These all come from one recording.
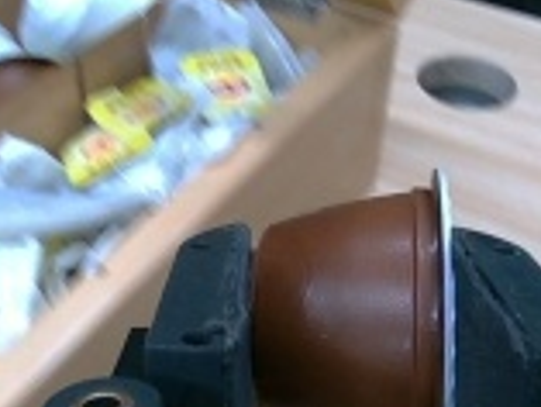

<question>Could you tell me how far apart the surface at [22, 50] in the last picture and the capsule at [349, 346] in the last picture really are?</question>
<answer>9.3 inches</answer>
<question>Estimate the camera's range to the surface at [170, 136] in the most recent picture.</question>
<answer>9.2 inches</answer>
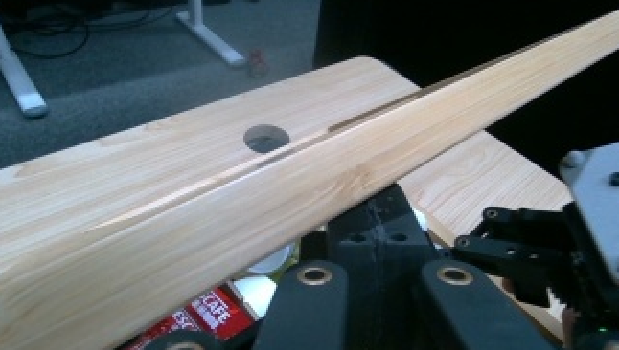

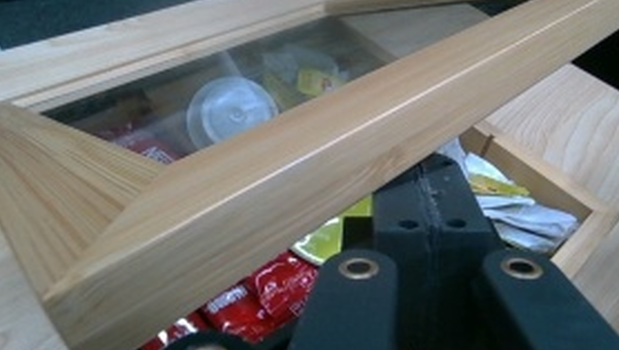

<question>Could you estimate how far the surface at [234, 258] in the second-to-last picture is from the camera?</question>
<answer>2.7 inches</answer>
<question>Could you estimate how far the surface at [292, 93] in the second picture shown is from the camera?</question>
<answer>20.6 inches</answer>
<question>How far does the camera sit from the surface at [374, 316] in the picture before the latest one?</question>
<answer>3.1 inches</answer>
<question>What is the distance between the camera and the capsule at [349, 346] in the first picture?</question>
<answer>3.6 inches</answer>
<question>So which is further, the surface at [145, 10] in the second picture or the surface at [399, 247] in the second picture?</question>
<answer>the surface at [145, 10] in the second picture</answer>
